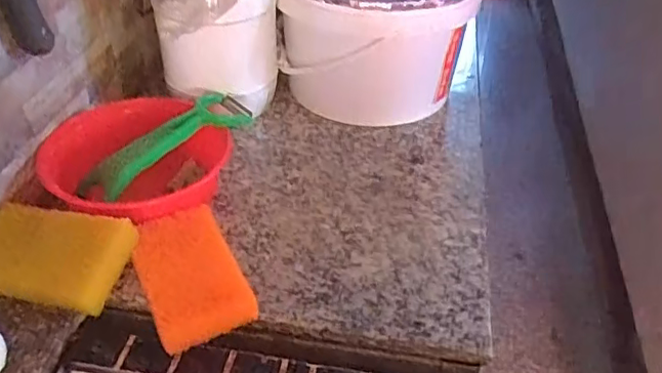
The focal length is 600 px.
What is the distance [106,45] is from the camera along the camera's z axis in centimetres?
66.2

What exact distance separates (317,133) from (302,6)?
143 millimetres

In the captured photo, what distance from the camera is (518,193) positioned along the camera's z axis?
1.583 m

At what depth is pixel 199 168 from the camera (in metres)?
0.600

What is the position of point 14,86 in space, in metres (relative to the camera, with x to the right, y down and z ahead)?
(-0.275, -0.087, 0.520)

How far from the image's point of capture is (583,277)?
1734 millimetres

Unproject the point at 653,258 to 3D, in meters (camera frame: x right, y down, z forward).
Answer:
(0.620, 0.139, 1.152)

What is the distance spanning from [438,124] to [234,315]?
379 mm

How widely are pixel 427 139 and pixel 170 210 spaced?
0.318m

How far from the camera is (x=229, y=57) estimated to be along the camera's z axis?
2.066 ft

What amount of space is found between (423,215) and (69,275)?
1.046 feet

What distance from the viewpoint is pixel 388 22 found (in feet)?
2.046

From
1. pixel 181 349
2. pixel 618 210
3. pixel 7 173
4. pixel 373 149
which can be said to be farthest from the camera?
pixel 618 210

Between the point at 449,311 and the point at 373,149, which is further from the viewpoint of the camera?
the point at 373,149

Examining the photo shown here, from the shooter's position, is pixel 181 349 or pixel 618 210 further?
pixel 618 210

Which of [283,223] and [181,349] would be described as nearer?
[181,349]

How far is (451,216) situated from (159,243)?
0.902ft

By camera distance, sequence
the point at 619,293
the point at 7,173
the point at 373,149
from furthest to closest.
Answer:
the point at 619,293 > the point at 373,149 > the point at 7,173

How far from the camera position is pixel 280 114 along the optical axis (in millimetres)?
723

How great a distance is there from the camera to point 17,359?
0.428 metres

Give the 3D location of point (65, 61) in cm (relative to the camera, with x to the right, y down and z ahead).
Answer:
(-26.0, -12.2, 58.4)

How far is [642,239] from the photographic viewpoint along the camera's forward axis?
112.6 centimetres

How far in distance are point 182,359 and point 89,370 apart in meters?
0.072
